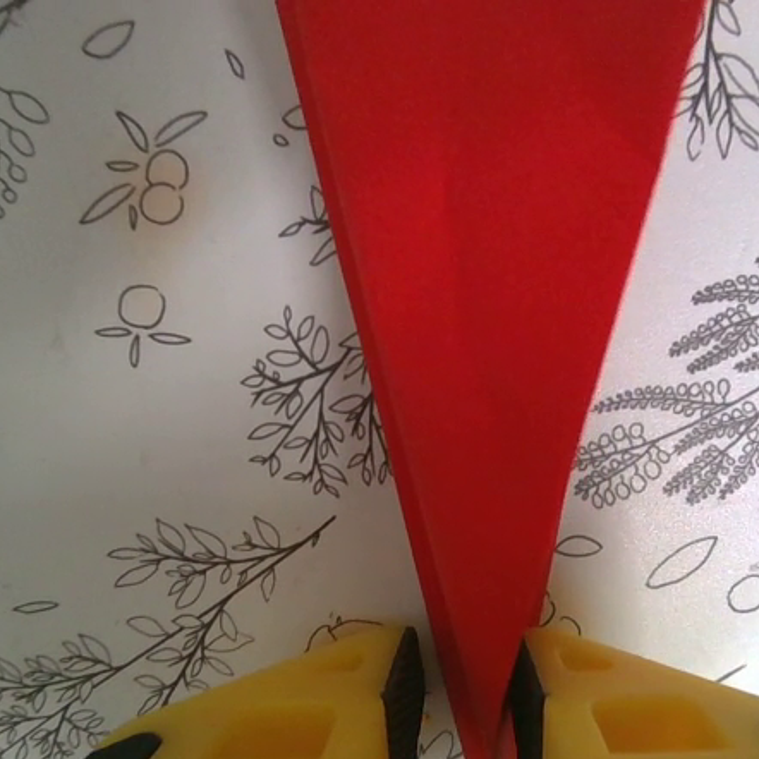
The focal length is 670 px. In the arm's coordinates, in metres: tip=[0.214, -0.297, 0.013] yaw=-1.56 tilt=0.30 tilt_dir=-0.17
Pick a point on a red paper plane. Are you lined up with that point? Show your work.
Red paper plane: pixel (490, 258)
Going straight down, the gripper lands at: (465, 658)
Gap right in the picture ≈ 0.004 m
Gap up in the picture ≈ 0.055 m
Picture right, in the arm's axes = (cos(yaw), sin(yaw)) = (cos(-1.56), sin(-1.56)) = (0.011, -1.000)
Picture up, in the arm's axes = (-sin(yaw), cos(yaw)) = (1.000, 0.011)
Move = gap right * picture right + gap up * picture up = 0.004 * (0.011, -1.000) + 0.055 * (1.000, 0.011) = (0.055, -0.003) m
Goal = tip + move = (0.214, -0.297) + (0.055, -0.003) = (0.269, -0.300) m
Length of the move = sqrt(0.055^2 + (-0.003)^2) = 0.055 m
Lined up (within 0.02 m)? 0.055 >= 0.02, so no
